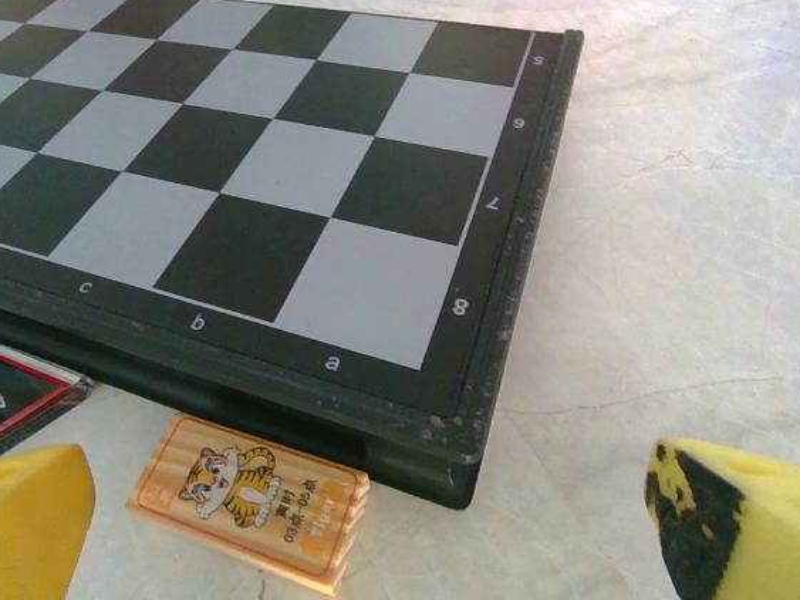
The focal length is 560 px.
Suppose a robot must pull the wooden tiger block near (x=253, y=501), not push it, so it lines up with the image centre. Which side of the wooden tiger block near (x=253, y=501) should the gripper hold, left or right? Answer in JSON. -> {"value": "right"}
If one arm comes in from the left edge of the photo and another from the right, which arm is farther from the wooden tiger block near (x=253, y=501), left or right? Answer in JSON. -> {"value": "right"}
